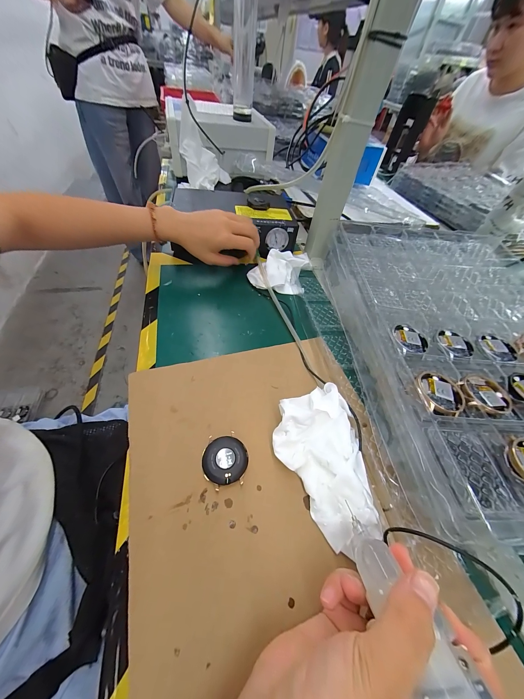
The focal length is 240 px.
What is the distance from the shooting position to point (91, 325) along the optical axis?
1.29 meters

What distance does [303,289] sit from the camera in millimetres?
416

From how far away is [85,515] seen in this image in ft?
0.93

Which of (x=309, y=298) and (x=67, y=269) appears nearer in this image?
(x=309, y=298)

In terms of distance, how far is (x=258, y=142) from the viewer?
637 millimetres

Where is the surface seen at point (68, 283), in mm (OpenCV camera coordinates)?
(-1215, -413, 1479)

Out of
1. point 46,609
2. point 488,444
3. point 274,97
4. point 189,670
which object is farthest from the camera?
point 274,97

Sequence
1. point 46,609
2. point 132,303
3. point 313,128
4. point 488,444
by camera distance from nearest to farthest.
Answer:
point 488,444 < point 46,609 < point 313,128 < point 132,303

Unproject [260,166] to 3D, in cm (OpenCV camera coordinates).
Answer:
(-0.2, -35.0, 45.1)

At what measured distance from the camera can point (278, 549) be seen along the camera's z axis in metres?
0.20

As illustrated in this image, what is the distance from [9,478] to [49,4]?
1633 mm

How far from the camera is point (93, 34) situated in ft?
2.98

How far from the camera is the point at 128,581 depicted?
17.6 centimetres

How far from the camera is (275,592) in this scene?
182 mm

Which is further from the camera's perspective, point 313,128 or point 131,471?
point 313,128

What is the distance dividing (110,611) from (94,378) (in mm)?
1147

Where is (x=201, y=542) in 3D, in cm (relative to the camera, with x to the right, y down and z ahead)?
(-5.0, 16.0, 19.5)

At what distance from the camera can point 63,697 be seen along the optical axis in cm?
24.7

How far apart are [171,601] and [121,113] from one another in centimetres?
169.4

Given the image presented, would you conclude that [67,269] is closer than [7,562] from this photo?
No

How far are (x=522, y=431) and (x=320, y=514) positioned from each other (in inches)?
7.97

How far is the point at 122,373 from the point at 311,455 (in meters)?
1.15

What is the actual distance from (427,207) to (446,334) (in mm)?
689
